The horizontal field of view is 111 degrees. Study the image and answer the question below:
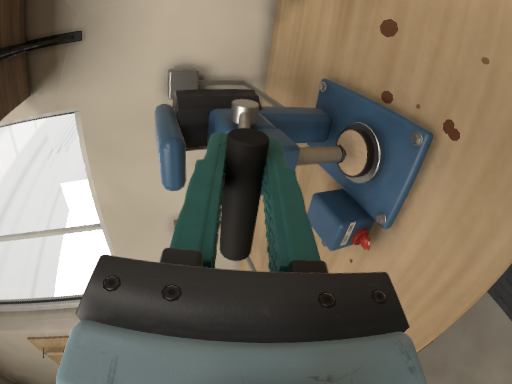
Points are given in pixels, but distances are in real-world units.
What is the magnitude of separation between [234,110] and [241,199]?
175mm

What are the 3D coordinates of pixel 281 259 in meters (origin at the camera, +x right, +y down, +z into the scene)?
(0.008, 0.022, 0.082)

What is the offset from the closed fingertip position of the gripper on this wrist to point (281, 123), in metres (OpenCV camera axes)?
(0.044, -0.069, 0.202)

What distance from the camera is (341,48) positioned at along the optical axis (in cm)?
37.7

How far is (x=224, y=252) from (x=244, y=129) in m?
0.081

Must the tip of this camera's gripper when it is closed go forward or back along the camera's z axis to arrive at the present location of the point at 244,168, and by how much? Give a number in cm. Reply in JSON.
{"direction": "back", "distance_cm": 3.6}

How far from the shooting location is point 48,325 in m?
0.901

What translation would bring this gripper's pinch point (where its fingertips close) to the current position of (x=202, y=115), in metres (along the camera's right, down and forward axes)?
(-0.064, -0.074, 0.172)

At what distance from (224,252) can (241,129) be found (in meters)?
0.081

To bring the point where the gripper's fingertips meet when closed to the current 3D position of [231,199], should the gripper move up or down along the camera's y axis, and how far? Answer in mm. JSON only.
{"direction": "down", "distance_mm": 33}

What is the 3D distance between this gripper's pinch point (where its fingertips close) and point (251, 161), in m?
0.040

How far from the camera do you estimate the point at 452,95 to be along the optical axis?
0.737ft

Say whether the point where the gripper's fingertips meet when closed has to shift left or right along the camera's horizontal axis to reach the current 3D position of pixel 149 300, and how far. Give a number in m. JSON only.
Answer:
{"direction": "left", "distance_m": 0.017}

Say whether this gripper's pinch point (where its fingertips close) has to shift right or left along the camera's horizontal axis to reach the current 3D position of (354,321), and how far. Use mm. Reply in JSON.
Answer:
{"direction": "right", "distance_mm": 30}

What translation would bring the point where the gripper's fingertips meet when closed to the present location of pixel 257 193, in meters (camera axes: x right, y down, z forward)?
(0.008, 0.029, -0.022)

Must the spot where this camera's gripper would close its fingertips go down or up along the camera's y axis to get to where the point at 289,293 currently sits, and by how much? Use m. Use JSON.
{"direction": "down", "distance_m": 0.053}

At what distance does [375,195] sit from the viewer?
1.128 ft

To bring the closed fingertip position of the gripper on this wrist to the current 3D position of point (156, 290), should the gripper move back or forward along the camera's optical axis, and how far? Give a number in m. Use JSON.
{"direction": "back", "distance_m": 0.111}

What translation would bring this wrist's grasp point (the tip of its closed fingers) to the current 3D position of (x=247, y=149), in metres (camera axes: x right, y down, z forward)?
(0.003, 0.009, -0.042)

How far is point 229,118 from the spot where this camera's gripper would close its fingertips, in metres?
0.158
